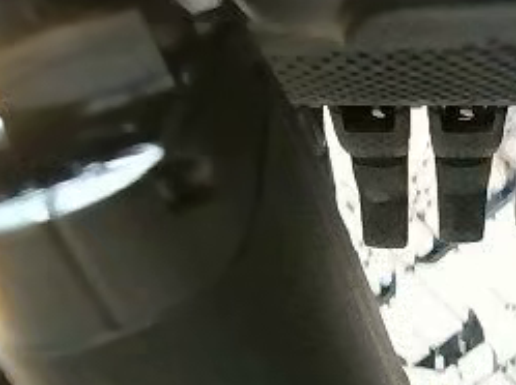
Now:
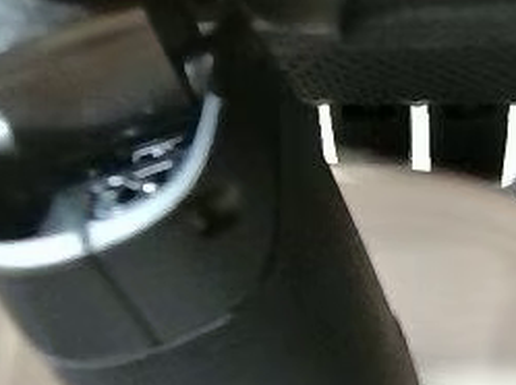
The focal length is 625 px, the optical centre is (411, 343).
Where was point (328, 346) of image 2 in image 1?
on the gripper
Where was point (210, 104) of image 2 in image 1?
moved
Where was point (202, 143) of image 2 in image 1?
moved
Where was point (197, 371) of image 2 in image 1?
on the gripper
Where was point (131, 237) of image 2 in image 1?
moved
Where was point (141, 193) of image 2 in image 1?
moved
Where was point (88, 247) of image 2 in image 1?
moved
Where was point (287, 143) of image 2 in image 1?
on the gripper
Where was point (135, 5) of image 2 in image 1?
on the gripper
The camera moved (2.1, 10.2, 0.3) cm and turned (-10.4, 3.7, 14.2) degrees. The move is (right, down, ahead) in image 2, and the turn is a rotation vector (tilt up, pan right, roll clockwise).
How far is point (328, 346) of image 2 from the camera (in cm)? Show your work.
Match in image 1: it moves with the camera, so can't triangulate
Estimated depth ≈ 7.4 cm
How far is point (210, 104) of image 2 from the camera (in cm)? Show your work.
Match in image 1: it moved, so can't triangulate
Estimated depth ≈ 5.5 cm
